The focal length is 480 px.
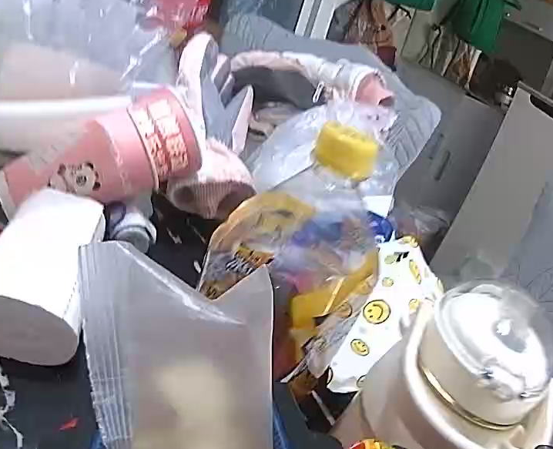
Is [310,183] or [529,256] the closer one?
[310,183]

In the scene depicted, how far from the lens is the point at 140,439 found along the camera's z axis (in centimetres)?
9.3

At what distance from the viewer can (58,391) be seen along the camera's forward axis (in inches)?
10.46

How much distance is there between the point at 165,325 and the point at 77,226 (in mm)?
251

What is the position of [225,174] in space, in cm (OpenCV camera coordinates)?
(-4.9, -4.9, 45.7)

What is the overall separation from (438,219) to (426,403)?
69.81 inches

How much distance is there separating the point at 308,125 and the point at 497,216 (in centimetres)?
135.4

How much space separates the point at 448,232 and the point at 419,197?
0.306 m

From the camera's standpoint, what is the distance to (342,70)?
0.547 m

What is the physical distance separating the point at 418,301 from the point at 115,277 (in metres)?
0.332

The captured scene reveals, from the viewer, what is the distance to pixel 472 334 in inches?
8.16

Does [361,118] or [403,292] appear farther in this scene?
[361,118]

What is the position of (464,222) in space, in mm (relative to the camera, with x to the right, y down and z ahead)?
(731, -22, 1731)

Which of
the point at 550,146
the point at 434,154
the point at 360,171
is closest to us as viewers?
the point at 360,171

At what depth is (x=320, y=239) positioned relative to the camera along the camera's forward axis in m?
0.223

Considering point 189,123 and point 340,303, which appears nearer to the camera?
point 340,303

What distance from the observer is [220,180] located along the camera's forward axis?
17.90 inches

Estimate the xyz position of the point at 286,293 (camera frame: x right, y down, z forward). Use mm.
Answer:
(5, 31, 215)

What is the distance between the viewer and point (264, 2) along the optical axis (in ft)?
6.304

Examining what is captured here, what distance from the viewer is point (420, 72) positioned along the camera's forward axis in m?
2.086

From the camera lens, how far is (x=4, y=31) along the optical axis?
386 mm

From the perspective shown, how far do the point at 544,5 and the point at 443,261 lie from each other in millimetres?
1324

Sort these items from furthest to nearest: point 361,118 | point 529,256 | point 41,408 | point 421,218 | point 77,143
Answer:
point 421,218, point 529,256, point 361,118, point 77,143, point 41,408
